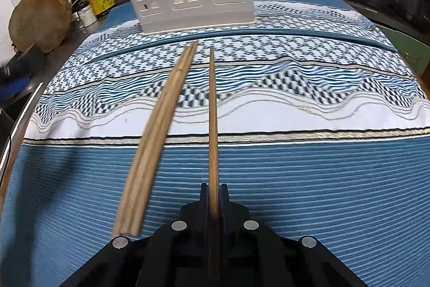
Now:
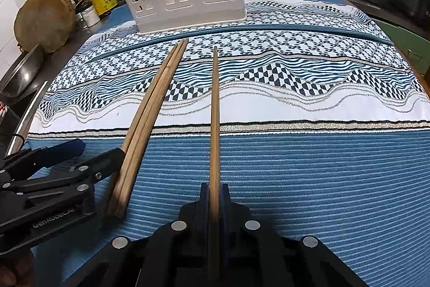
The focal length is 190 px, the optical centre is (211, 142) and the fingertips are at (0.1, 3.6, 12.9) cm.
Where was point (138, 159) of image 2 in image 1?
[153, 171]
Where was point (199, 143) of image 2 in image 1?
[222, 155]
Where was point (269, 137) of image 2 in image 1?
[293, 147]
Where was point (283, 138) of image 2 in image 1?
[306, 148]
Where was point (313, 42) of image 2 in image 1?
[325, 48]
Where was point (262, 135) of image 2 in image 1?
[286, 145]
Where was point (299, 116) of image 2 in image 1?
[320, 125]
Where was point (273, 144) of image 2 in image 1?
[298, 154]
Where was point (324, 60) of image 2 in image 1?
[337, 68]
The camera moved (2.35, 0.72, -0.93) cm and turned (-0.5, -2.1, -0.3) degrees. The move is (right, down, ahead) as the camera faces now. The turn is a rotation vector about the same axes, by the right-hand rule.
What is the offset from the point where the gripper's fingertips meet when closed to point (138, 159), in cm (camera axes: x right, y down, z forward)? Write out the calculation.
In image 1: (153, 171)
Lens distortion: too large to triangulate
Depth ≈ 15.5 cm
Right of the camera ≈ -6.3 cm
Down from the camera ≈ 1.5 cm
From the fingertips = (right, down, depth) - fingertips = (-6.3, 1.5, 15.5) - (0.1, 3.6, 12.9) = (-6.4, -2.1, 2.6) cm
Between the fingers? no
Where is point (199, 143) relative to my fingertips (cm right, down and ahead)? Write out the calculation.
In image 1: (222, 155)
Lens distortion: small
Without the rotation = (222, 155) rotated by (0.5, 2.1, 0.3) degrees = (229, 153)
Disparity in x = 229 - 199 = 30 px
Pixels from centre = 229 - 211 = 18 px
Depth = (focal length × move right - pixels from centre × move ahead) / disparity = (190 × 2.35 - 18 × (-0.93)) / 30 = (446.5 - (-16.74)) / 30 = 463.24 / 30 = 15.4 cm
Right of the camera = (x - centre x) × depth / focal length = (199 - 211) × 15.4 / 190 = -1.0 cm
Down from the camera = (y - centre y) × depth / focal length = (143 - 142) × 15.4 / 190 = 0.1 cm
From the fingertips = (right, down, depth) - fingertips = (-1.0, 0.1, 15.4) - (0.1, 3.6, 12.9) = (-1.1, -3.5, 2.5) cm
Between the fingers? no
